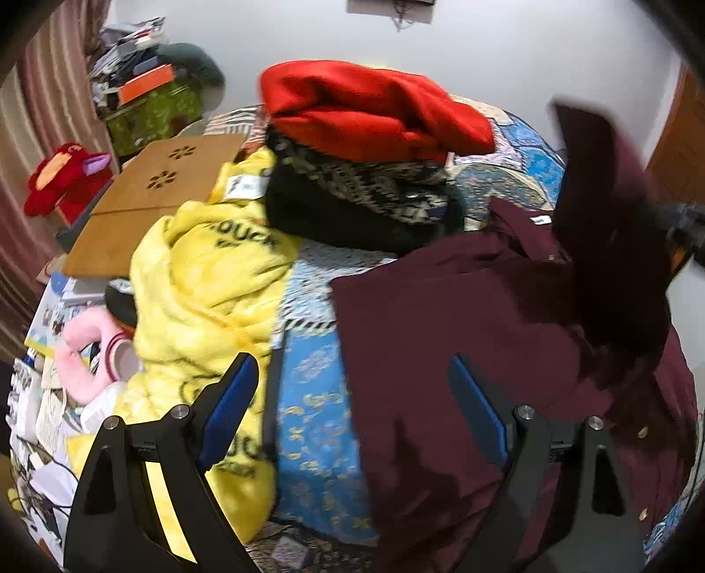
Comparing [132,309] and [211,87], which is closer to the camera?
[132,309]

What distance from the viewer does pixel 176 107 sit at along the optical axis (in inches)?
34.34

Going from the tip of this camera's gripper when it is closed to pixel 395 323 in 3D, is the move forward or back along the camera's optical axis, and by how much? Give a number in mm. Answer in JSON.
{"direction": "forward", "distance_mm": 95}

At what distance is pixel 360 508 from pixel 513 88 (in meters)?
1.659

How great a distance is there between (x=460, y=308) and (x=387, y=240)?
4.93 inches

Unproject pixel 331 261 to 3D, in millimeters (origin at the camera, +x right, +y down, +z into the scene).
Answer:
(-25, -30, 324)

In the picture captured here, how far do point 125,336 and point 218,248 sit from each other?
23.7cm

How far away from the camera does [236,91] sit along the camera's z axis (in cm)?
108.1

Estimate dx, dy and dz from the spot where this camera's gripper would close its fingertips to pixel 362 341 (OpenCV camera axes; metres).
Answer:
(0.009, 0.011, 0.088)

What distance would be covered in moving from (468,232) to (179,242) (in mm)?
355

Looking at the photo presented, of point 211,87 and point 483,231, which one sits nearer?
point 483,231

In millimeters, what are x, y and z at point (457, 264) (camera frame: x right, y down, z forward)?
(111, -22, 270)

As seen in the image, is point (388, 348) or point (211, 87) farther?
point (211, 87)

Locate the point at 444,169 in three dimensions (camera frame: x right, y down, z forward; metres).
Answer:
(0.098, -0.123, 0.255)

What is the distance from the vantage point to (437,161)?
24.9cm

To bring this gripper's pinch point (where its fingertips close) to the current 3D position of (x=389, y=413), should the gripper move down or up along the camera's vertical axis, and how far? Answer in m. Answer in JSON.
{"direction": "down", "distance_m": 0.060}

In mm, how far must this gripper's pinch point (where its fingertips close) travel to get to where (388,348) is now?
89

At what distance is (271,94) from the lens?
0.164 metres

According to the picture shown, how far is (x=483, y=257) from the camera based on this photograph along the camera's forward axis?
27.6 cm

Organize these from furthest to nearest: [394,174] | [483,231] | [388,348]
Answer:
[483,231] → [394,174] → [388,348]

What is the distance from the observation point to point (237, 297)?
0.248 meters

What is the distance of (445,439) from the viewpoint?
16.6 cm

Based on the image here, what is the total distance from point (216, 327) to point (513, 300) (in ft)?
0.917

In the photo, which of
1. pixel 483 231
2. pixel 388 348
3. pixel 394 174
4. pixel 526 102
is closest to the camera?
pixel 388 348

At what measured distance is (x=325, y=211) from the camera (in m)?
0.298

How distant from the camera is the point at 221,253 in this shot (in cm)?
25.9

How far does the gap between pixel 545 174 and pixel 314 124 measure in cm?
56.5
